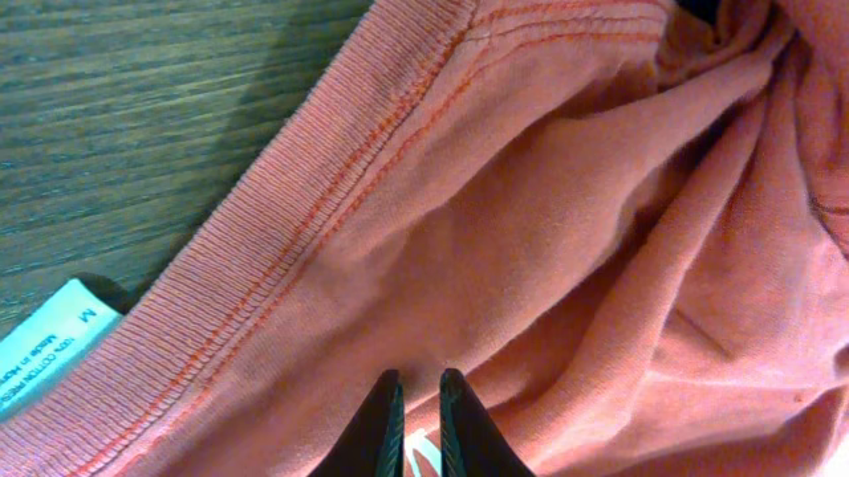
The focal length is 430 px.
**The pale size label at (47,338) sits on which side of the fingers, left or right? Answer in a sentence.**
I'm going with left.

**If the jaws kept going straight ahead, would they pass within 0.7 in of the ribbed collar at (265,278)? Return a boolean.**
false

